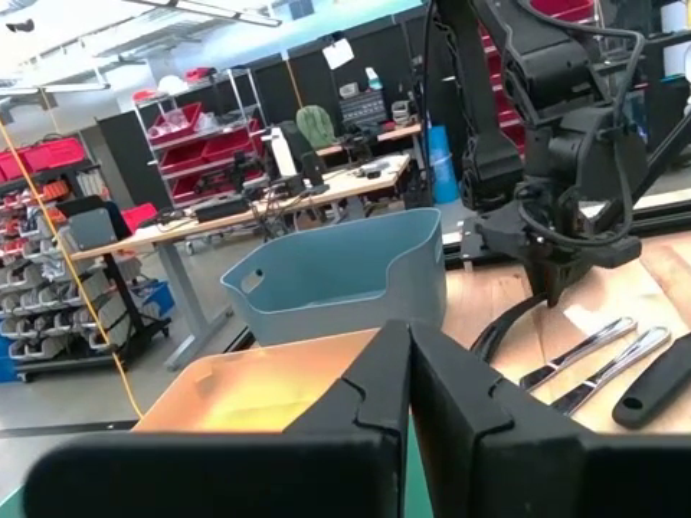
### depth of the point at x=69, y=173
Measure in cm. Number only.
277.4

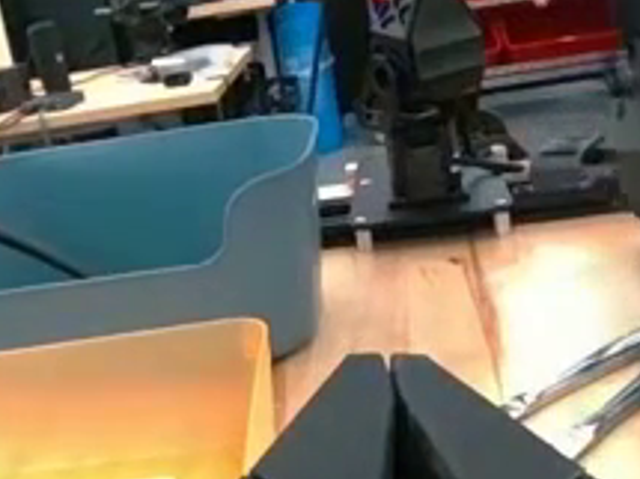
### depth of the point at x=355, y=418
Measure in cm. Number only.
8.7

